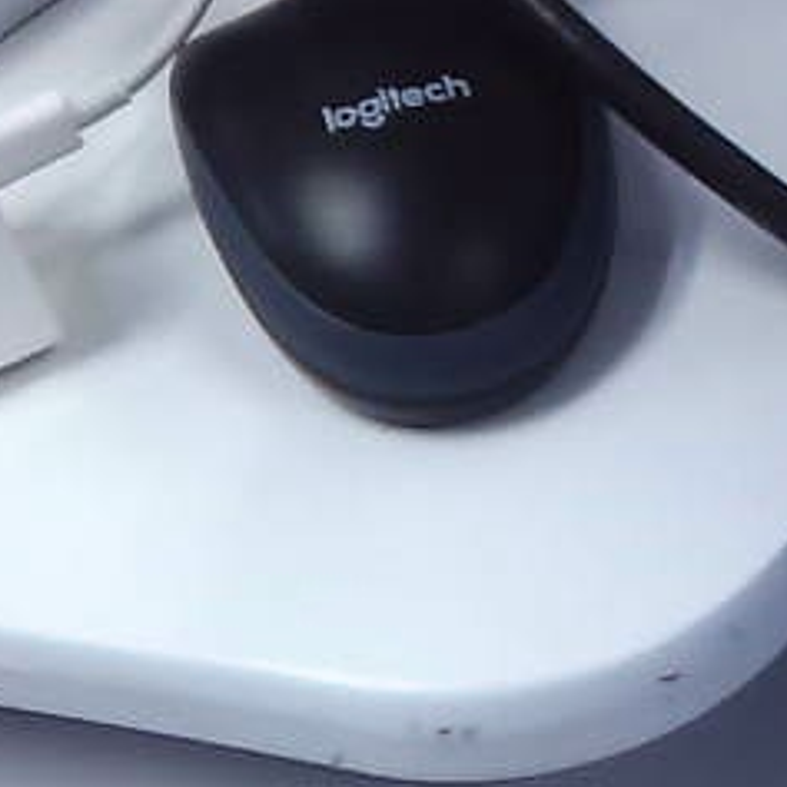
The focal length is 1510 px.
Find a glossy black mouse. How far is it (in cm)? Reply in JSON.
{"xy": [396, 190], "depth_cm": 19.5}
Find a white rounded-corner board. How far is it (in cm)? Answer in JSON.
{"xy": [486, 625], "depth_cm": 18.0}
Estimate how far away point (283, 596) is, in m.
0.19
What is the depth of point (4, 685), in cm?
19.7
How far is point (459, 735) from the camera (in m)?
0.18
